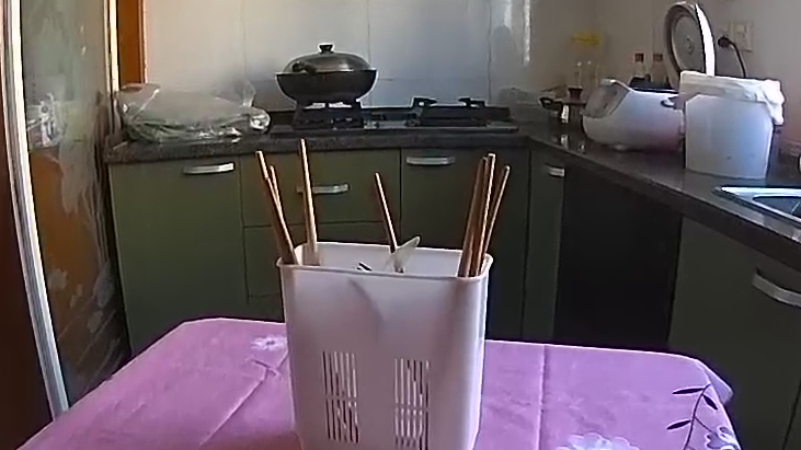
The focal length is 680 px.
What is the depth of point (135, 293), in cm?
203.6
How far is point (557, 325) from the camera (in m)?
1.892
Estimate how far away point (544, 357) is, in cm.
69.0
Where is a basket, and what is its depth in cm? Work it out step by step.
Pixel: (384, 349)
Endpoints: (289, 351), (482, 365)
Apparent size = sqrt((482 - 289)**2 + (365 - 351)**2) = 194 px
Real size ~ 14.0 cm
Distance from the camera = focal length * real size / apparent size = 680 * 14.0 / 194 = 49.1 cm
